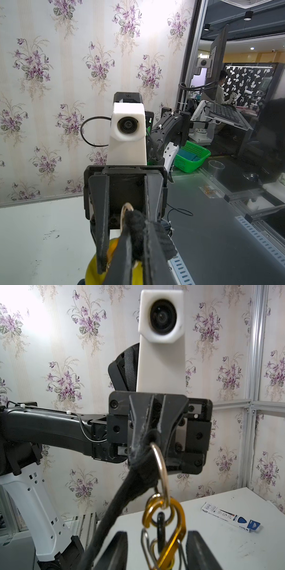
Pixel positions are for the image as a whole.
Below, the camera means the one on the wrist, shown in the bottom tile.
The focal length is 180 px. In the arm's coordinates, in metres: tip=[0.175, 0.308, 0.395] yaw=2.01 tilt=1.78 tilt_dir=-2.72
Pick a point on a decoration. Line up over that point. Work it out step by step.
Decoration: pixel (163, 528)
Going straight down, the gripper lands at: (154, 540)
Offset right in the picture ≈ 0.005 m
Offset up in the picture ≈ 0.005 m
Picture right, in the arm's axes = (cos(yaw), sin(yaw)) = (cos(2.01), sin(2.01)) = (-0.425, 0.905)
Picture up, in the arm's axes = (-sin(yaw), cos(yaw)) = (-0.905, -0.425)
Move = offset right · picture right + offset up · picture up = 0.005 · (-0.425, 0.905) + 0.005 · (-0.905, -0.425) = (-0.007, 0.002) m
Target = tip + move = (0.175, 0.308) + (-0.007, 0.002) = (0.168, 0.310) m
Distance to move = √((-0.007)² + 0.002²) = 0.007 m
Lined up before the move (within 0.02 m)? 0.007 < 0.02, so yes
